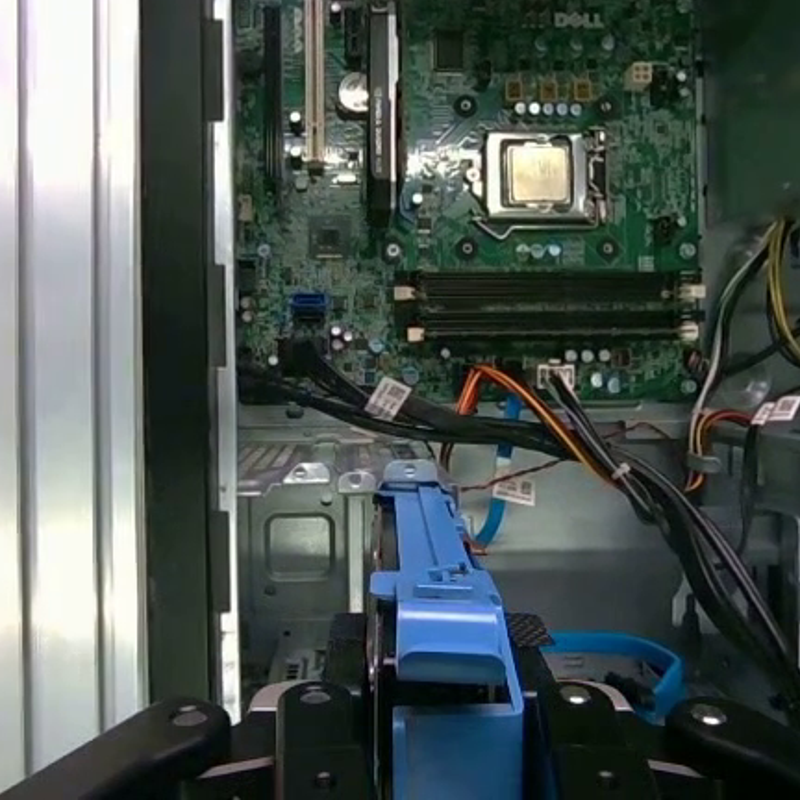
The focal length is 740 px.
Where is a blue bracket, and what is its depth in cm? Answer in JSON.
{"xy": [456, 752], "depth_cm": 10.4}
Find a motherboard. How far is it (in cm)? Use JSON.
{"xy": [465, 152], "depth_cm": 38.4}
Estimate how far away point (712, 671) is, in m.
0.385
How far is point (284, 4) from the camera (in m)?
0.376
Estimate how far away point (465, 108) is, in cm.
38.4
